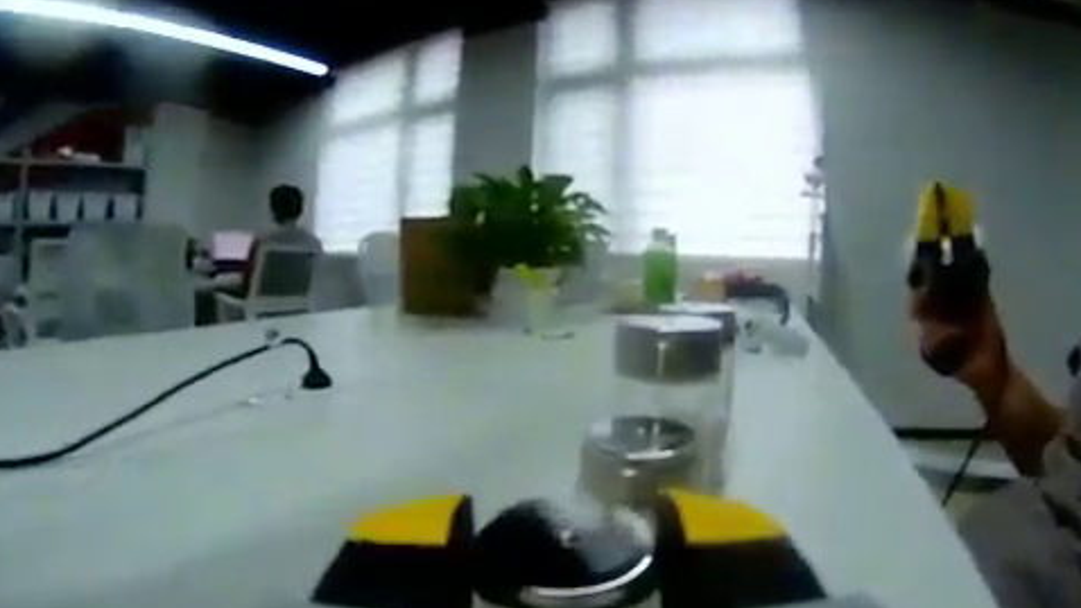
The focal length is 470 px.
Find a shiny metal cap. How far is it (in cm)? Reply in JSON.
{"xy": [659, 346], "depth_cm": 21.6}
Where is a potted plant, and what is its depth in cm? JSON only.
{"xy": [523, 227], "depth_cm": 107.0}
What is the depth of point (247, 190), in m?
4.43
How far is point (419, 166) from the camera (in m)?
3.40
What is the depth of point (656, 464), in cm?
15.5
